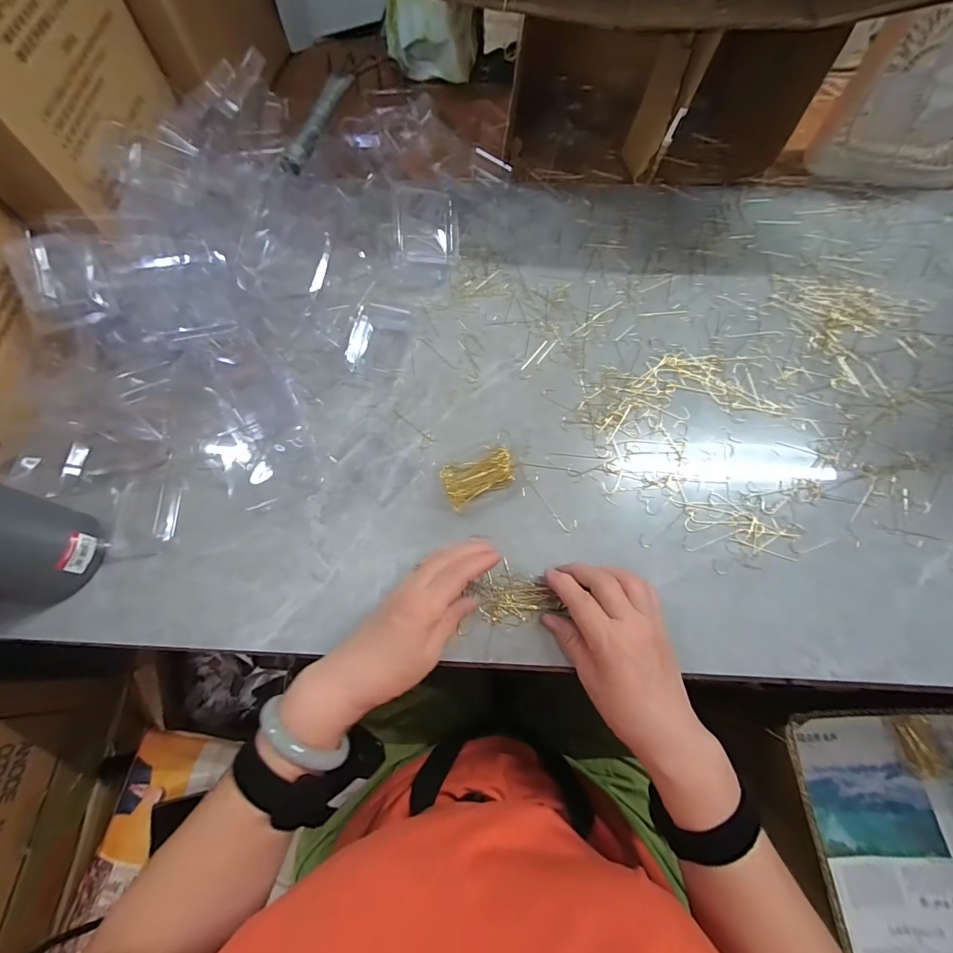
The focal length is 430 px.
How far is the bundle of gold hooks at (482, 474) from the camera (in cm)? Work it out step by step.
Endpoints: (444, 490), (514, 466)
Actual size ~ 7.0 cm
Size in the image = sqrt((514 - 444)**2 + (490 - 466)**2) = 74 px
Distance from the camera = focal length * actual size / size in the image = 430 * 7.0 / 74 = 40.7 cm
